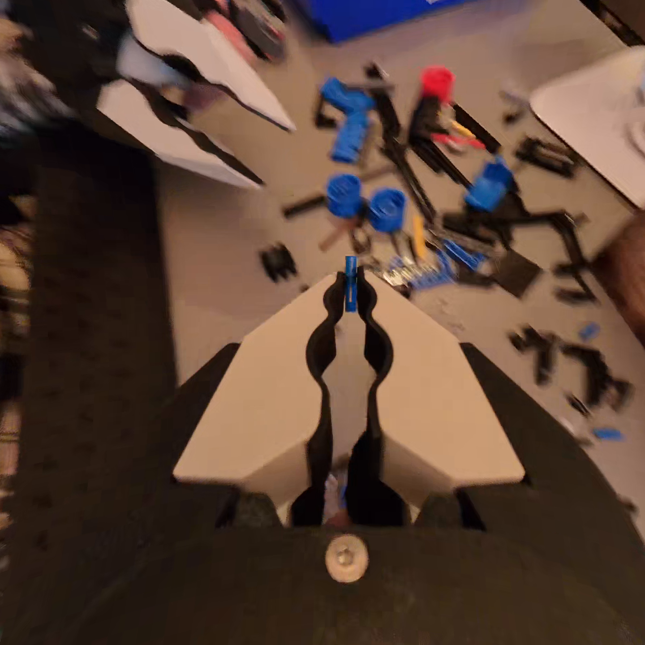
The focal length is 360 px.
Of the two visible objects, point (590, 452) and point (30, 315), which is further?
point (30, 315)

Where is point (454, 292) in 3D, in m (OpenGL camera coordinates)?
(0.102, 0.023, -0.265)

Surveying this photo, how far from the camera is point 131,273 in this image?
0.284 m

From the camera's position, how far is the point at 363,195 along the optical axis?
30.9 cm

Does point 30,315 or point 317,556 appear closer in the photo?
point 317,556

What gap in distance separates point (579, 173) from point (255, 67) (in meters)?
0.347

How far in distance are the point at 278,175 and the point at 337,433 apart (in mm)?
231

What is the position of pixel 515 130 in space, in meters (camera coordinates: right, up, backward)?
(0.183, 0.181, -0.318)

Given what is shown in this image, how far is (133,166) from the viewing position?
334mm

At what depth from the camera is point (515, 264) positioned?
264 millimetres

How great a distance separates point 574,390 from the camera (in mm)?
228

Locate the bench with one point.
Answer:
(219, 251)

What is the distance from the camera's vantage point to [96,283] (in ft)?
0.930

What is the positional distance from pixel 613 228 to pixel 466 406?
0.972ft

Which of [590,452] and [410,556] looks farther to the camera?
[590,452]

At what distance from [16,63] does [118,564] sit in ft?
1.314

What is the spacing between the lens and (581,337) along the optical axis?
240 mm

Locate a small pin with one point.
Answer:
(350, 283)

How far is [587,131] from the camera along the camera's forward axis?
303mm
